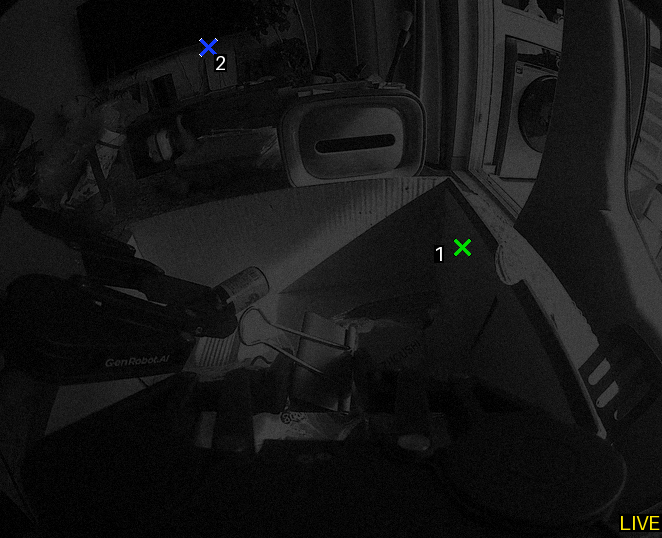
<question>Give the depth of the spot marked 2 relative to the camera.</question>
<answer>About 140.8 centimetres</answer>
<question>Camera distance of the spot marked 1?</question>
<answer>About 21.5 centimetres</answer>
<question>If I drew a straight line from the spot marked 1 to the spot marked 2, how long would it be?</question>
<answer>About 204.7 centimetres</answer>
